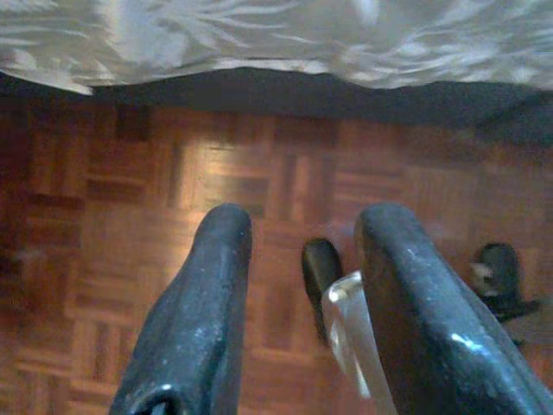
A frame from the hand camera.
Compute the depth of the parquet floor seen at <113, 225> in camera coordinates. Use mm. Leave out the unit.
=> 700
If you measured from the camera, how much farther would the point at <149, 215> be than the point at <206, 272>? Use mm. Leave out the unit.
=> 626
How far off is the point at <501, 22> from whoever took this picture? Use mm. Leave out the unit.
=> 261
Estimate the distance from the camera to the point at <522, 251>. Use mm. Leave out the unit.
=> 636
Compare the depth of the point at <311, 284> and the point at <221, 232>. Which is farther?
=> point at <311, 284>
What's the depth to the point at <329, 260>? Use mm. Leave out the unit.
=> 625
